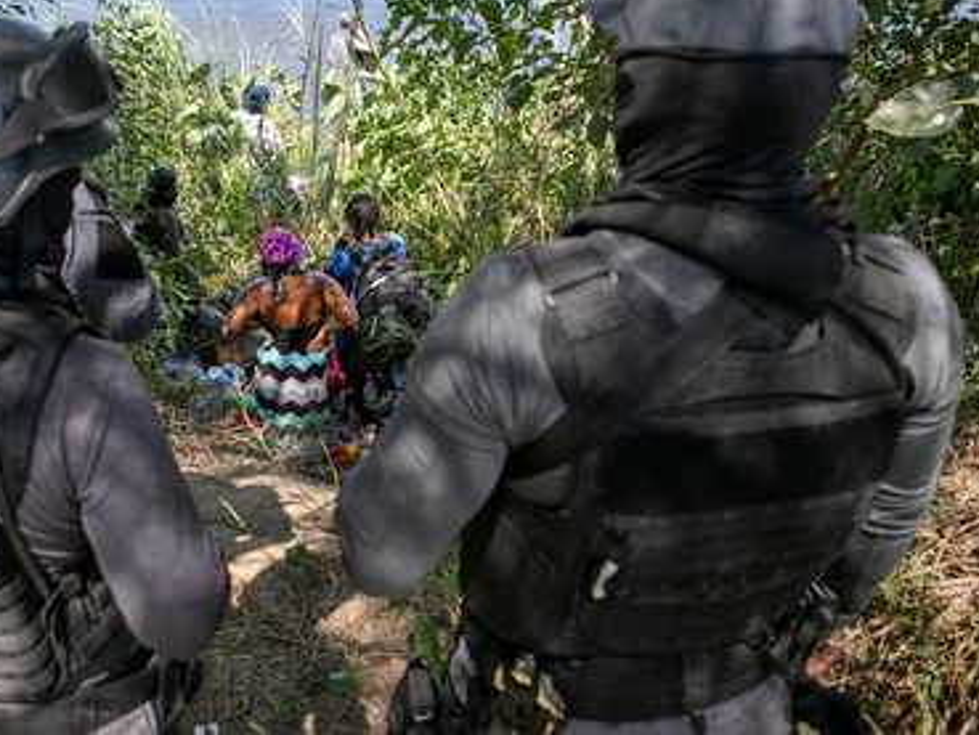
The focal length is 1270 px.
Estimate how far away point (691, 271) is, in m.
1.230
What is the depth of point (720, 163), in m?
1.214
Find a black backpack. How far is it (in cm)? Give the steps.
Position in the image: (391, 311)
Opposite edges: (386, 370), (393, 258)
Span in pixels = sqrt((393 - 386)**2 + (370 - 258)**2) = 112 px
Actual span ~ 38.1 cm
Depth = focal length * actual span / span in pixels = 1270 * 38.1 / 112 = 432.0 cm
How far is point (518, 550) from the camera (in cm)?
133.9
